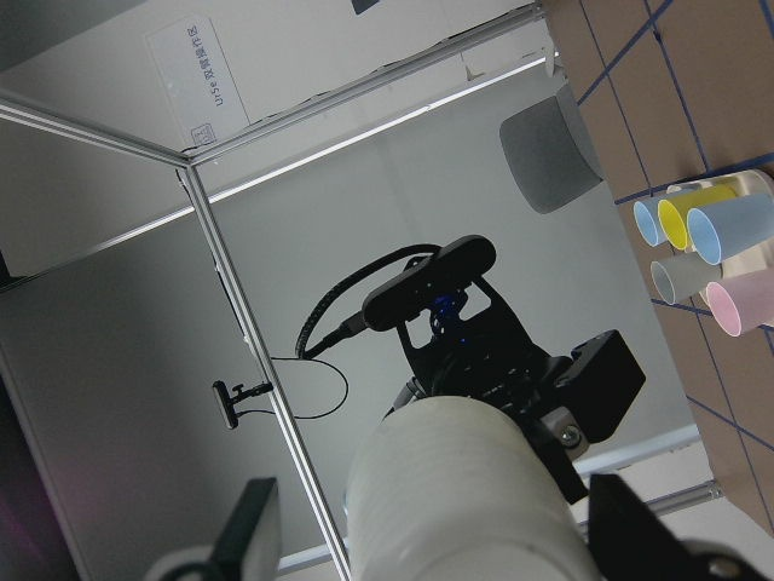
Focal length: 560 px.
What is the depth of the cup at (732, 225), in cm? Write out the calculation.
Actual span ≈ 6.4 cm
Endpoints: (727, 201), (739, 252)
Span in the image = sqrt((739 - 727)^2 + (252 - 201)^2) = 52 px
Depth = focal length * actual span / span in the image = 560 * 6.4 / 52 = 68.9 cm
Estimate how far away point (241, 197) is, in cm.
247.5
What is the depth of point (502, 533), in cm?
11.8
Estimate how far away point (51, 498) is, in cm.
266.0
